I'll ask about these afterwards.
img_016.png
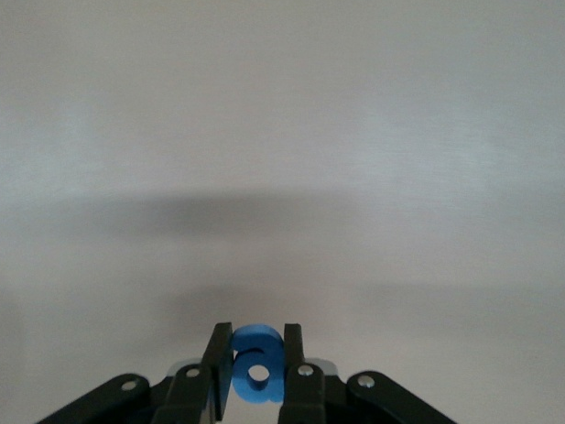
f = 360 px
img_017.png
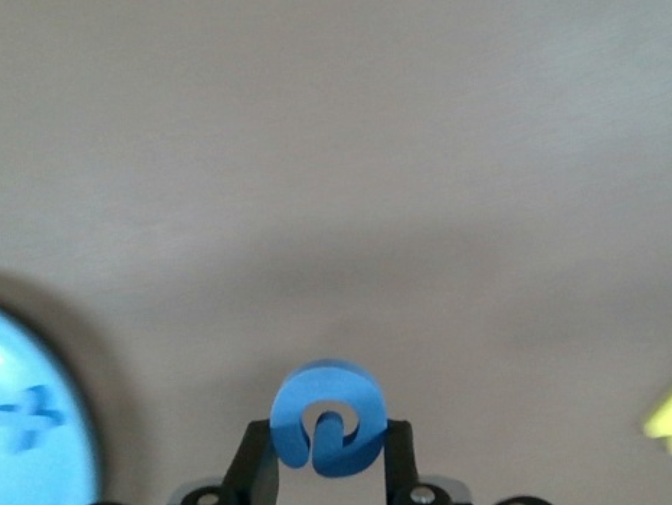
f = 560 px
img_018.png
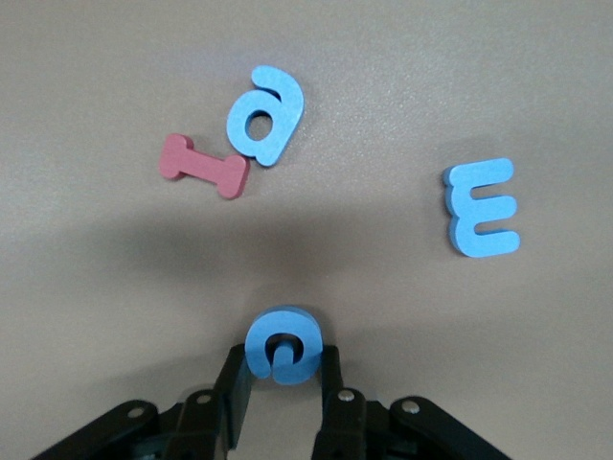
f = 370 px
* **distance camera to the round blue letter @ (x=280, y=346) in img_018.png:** 14.6 centimetres
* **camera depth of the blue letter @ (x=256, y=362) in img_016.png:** 13.8 centimetres
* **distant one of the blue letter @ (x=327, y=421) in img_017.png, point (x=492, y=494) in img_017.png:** point (x=492, y=494) in img_017.png
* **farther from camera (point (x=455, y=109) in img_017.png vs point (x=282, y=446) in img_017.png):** point (x=455, y=109) in img_017.png
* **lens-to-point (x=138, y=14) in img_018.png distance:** 13.7 centimetres
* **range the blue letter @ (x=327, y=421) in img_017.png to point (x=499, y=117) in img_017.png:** 16.2 centimetres
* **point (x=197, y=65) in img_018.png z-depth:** 13.9 centimetres
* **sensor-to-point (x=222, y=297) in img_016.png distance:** 25.8 centimetres
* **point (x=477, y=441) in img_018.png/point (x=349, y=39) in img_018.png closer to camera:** point (x=477, y=441) in img_018.png
